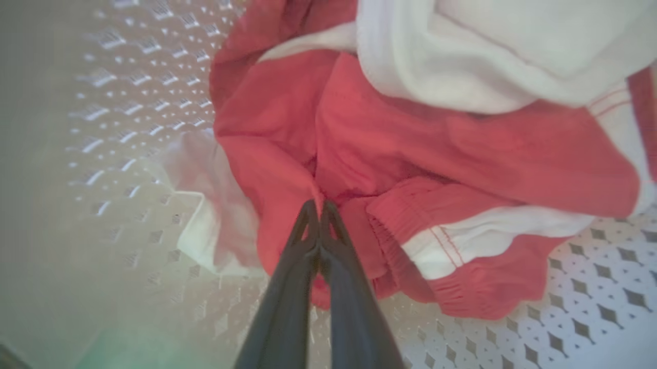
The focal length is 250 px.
Prompt: Distance from camera to the spot at 541,329: does it exceed 5 cm? (Y/N)
Response: Y

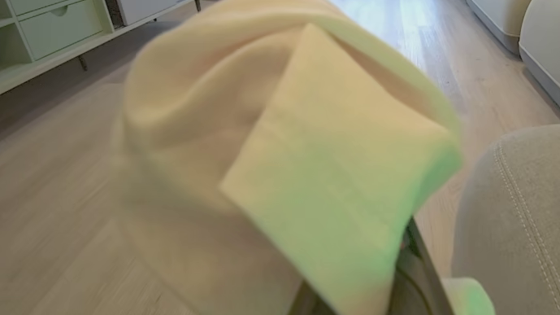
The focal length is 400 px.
Prompt: Distance from camera to the low white cabinet seen at 13,11: does it exceed 65 cm? (Y/N)
Response: Y

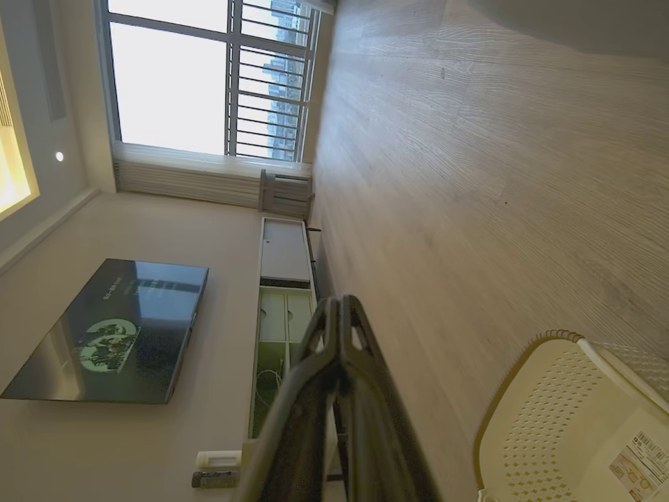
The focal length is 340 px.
Prompt: Distance from camera to the basket seen at 616,418: does it exceed 20 cm? (Y/N)
Response: Y

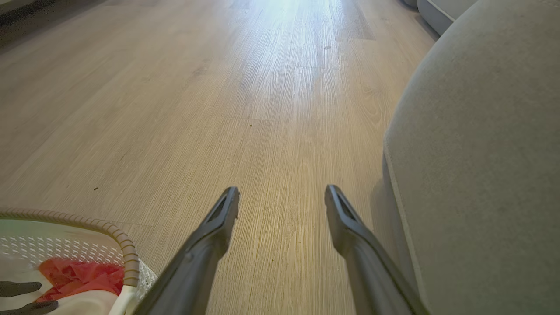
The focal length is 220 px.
Prompt: Distance from camera to the pale wood-grain floor seen at 271,87: does it exceed 89 cm? (Y/N)
Response: N

